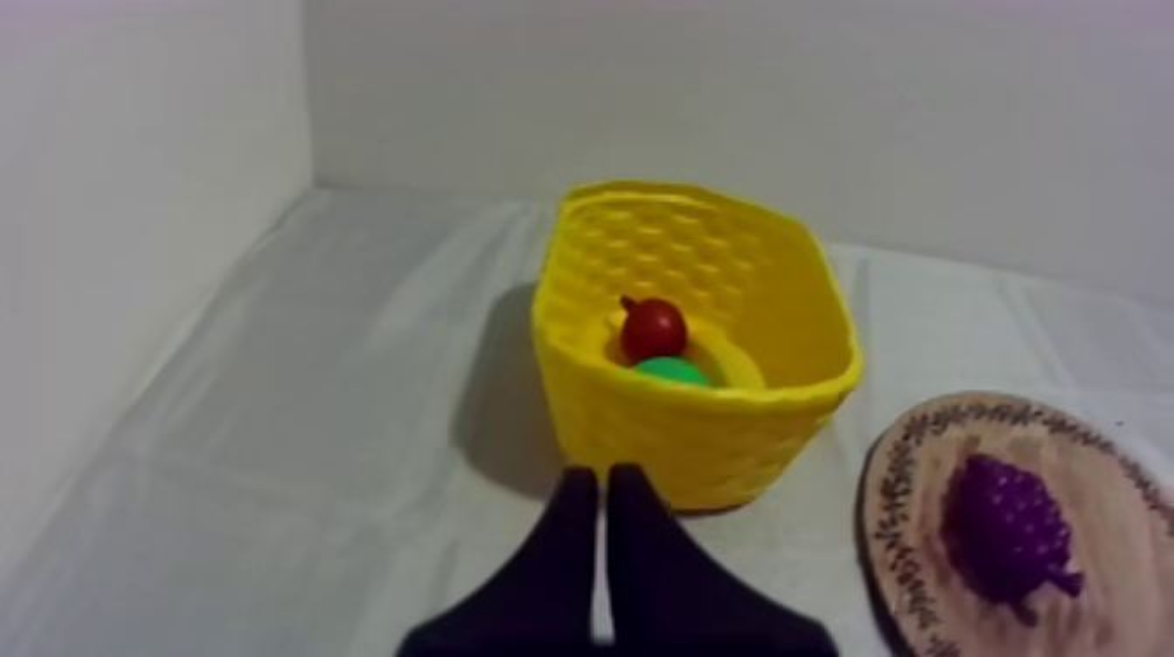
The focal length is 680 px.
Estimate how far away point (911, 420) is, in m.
0.477
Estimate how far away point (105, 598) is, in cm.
30.6
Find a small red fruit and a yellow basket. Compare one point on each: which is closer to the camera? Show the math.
Small red fruit: pixel (654, 334), depth ≈ 49.4 cm
Yellow basket: pixel (675, 243), depth ≈ 54.6 cm
Depths: 49.4 < 54.6
Closer: small red fruit
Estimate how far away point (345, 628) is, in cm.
32.0
